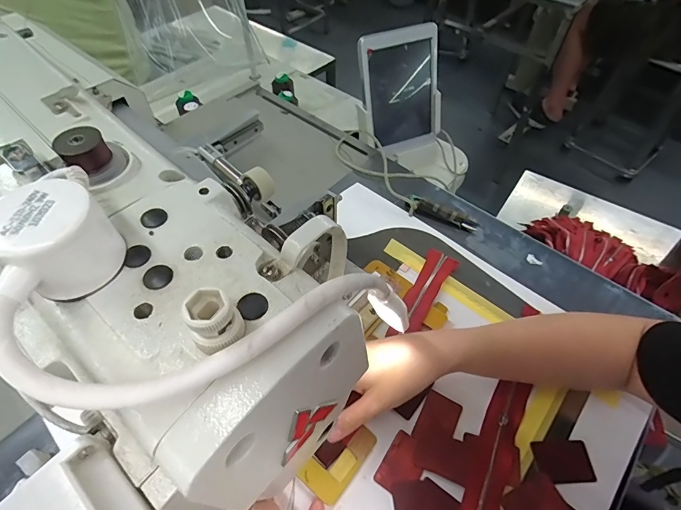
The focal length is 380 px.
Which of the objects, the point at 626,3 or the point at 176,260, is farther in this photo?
the point at 626,3

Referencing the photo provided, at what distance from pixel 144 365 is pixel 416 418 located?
300 mm

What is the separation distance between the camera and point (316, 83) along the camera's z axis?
0.967 m

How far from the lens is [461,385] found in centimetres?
39.1

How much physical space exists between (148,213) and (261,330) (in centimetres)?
9.3

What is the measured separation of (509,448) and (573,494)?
61mm

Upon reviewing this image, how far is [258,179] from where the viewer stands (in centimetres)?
22.9

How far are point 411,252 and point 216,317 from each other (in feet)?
1.282

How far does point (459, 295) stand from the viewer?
46.4 cm

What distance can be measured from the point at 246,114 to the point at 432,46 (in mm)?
359

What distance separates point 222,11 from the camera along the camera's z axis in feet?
2.905

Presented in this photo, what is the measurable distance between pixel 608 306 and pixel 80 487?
0.520 m

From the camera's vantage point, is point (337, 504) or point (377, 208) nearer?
point (337, 504)

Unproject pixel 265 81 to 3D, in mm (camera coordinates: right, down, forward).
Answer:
(-197, -459, 1015)

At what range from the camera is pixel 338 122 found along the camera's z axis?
908 mm

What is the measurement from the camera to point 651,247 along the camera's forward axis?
2.907 ft

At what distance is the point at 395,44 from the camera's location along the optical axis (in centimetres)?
65.5

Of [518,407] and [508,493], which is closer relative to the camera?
[508,493]

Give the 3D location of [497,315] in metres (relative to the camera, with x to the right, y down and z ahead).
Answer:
(0.182, 0.070, 0.448)

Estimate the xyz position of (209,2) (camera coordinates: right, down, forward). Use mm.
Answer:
(-295, -569, 865)

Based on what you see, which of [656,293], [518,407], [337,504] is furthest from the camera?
[656,293]

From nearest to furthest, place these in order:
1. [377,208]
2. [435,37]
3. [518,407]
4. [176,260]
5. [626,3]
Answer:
[176,260]
[518,407]
[377,208]
[435,37]
[626,3]

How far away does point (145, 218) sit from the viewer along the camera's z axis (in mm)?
187
